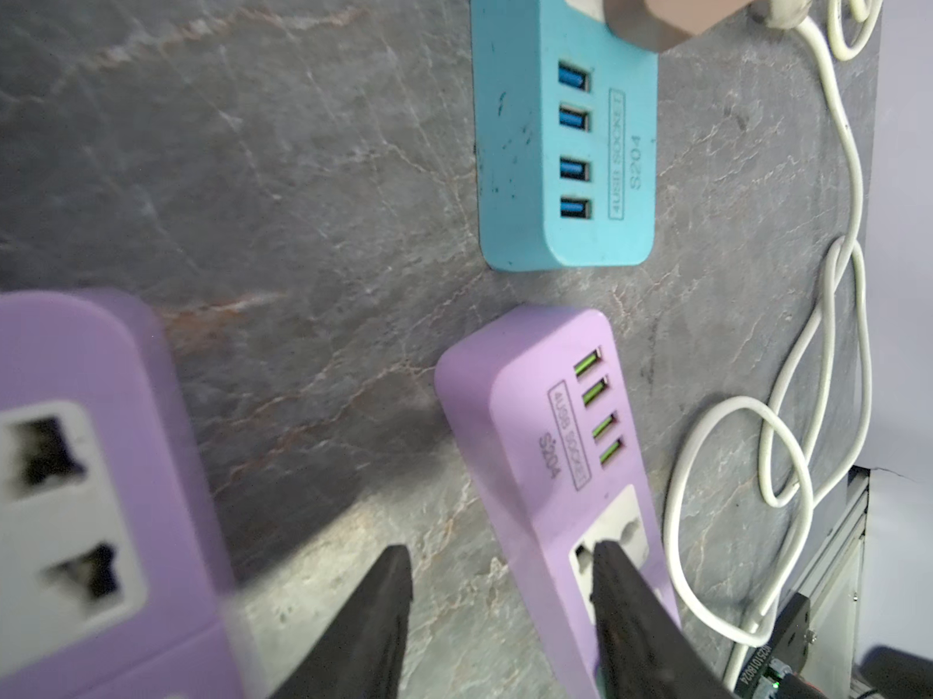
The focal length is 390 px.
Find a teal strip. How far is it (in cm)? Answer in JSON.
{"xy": [564, 152], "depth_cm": 10.4}
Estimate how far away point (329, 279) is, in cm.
10.2
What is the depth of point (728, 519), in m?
0.257
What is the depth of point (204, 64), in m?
0.084
